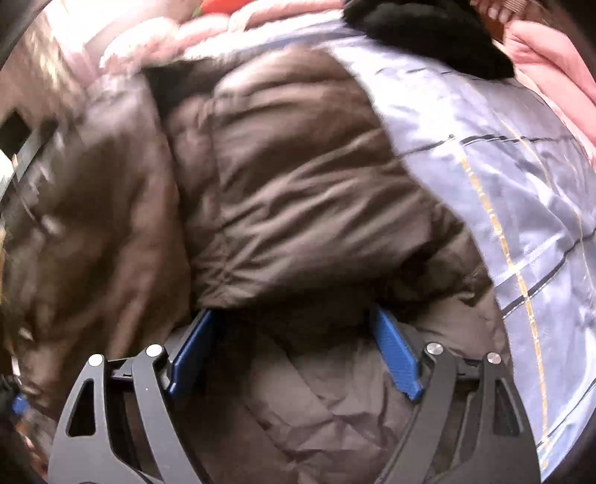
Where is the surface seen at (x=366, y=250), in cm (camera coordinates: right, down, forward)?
(2.7, 0.2, 8.4)

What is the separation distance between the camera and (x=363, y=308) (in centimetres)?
10.7

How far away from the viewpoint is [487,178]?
15.3 centimetres

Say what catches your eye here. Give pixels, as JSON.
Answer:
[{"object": "black fuzzy garment", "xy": [428, 34]}]

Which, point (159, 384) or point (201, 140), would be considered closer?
point (159, 384)

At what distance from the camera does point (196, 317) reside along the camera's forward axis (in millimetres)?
91

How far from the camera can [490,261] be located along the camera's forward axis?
0.124 metres

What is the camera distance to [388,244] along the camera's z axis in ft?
0.277

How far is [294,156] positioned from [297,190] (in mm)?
16

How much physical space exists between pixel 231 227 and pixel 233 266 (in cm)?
1.7

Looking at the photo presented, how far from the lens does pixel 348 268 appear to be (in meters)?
0.085

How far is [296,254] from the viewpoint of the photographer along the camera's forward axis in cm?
8.4

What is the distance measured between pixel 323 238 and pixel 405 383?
2.46 inches

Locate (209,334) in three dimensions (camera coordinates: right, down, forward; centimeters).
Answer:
(-3.9, 4.2, 9.3)

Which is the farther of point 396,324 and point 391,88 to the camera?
point 391,88

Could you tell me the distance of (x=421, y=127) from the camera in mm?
192

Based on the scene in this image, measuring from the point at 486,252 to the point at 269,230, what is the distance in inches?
6.24
